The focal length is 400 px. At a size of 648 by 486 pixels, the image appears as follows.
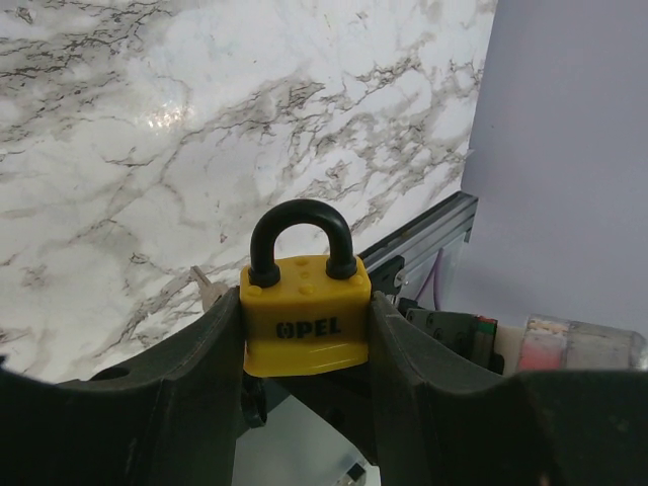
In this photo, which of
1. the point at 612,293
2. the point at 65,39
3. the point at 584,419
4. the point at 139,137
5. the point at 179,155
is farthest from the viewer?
the point at 612,293

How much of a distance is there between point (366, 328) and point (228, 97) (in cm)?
21.2

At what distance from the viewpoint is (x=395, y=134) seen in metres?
0.440

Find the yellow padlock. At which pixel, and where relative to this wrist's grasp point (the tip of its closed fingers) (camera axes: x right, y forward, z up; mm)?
(304, 324), offset (-1, -19, -6)

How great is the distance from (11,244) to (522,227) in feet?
2.118

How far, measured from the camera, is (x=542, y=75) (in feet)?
1.696

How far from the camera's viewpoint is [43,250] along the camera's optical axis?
0.765 feet

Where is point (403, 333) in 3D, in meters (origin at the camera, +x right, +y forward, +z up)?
(0.019, 0.099, -0.021)

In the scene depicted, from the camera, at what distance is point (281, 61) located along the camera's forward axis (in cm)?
29.6

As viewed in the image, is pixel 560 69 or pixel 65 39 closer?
pixel 65 39

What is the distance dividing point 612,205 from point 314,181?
16.90 inches

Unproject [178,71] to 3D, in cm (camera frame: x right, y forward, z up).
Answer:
(-9.3, 24.6, 11.0)

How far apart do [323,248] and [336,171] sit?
86 millimetres

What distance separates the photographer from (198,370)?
83 mm

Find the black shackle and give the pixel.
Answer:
(301,228)

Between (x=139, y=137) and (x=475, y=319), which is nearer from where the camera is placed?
(x=475, y=319)

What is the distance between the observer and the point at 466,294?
77.1cm

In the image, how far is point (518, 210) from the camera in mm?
628

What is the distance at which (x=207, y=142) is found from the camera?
0.281 m
